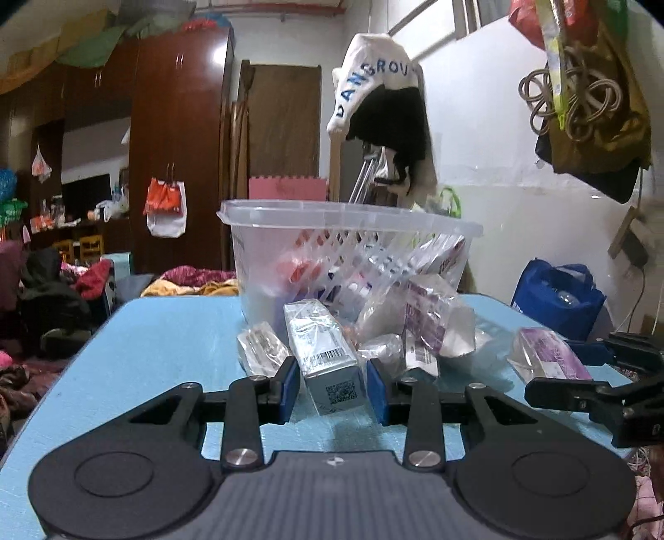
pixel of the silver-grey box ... (328,356)
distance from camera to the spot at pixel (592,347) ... 0.174 m
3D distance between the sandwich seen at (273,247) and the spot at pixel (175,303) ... not in this picture
